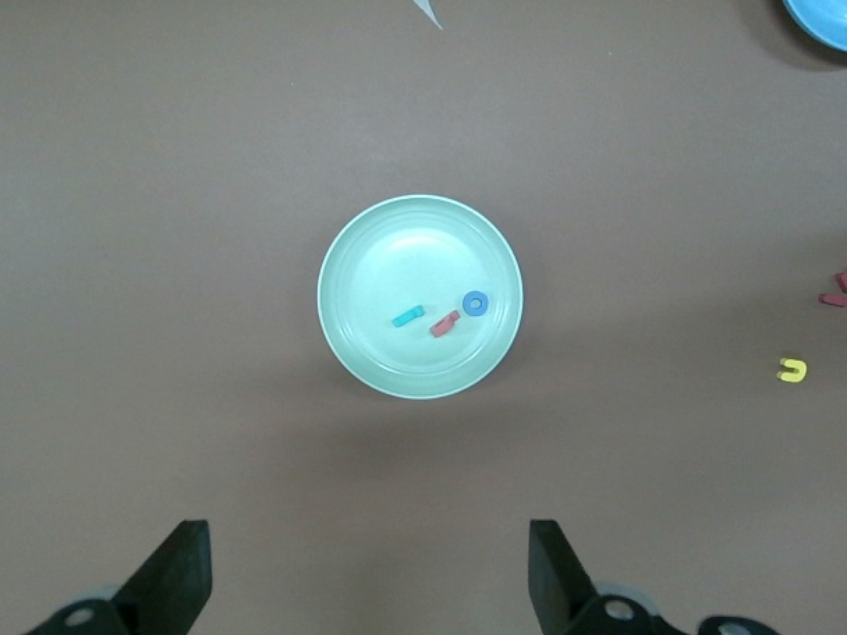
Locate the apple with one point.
I can't see the apple here.
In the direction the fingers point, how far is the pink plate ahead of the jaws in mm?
The camera can't see the pink plate from here.
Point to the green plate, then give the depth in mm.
401,245, 531 mm
